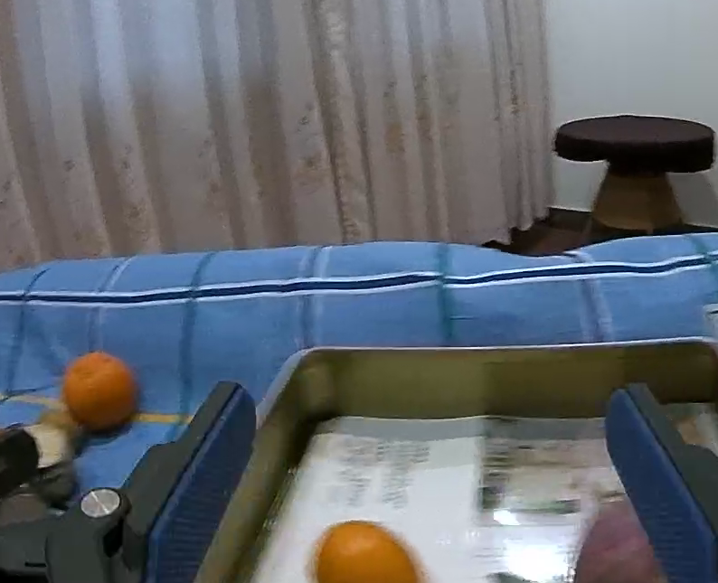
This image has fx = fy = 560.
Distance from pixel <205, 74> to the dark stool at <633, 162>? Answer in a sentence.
My estimate is 1.39 m.
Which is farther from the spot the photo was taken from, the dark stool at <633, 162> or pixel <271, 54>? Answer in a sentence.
The dark stool at <633, 162> lies farther out.
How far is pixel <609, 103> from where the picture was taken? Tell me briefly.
Close to 2.16 m.
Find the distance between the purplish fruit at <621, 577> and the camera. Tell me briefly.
0.13 m.
